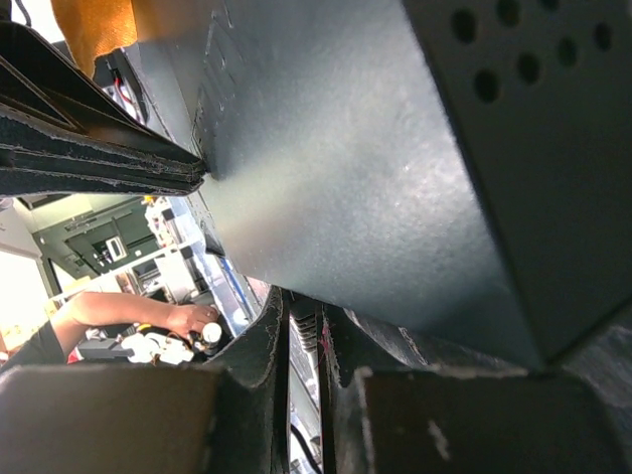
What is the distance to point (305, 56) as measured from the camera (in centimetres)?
4.9

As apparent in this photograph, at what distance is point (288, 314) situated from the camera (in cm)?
11.5

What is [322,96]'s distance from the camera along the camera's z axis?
5.0cm

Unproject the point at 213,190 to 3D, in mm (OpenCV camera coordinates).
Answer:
(-39, -18, 151)

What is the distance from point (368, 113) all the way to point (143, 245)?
4.940 m

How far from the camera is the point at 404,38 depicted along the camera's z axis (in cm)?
3.4

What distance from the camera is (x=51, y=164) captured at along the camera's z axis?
0.108 meters

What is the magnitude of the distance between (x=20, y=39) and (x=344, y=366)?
0.151 meters

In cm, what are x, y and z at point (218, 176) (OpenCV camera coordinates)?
(-3.2, -2.0, 13.1)

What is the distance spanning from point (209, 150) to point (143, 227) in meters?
4.900

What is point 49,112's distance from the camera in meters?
0.116

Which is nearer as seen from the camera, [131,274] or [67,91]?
[67,91]

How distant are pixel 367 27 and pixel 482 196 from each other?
0.063 feet

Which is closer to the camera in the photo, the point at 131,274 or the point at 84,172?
the point at 84,172

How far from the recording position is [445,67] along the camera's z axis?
1.29 inches

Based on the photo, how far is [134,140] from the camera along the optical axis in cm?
12.5

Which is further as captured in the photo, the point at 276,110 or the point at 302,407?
the point at 302,407
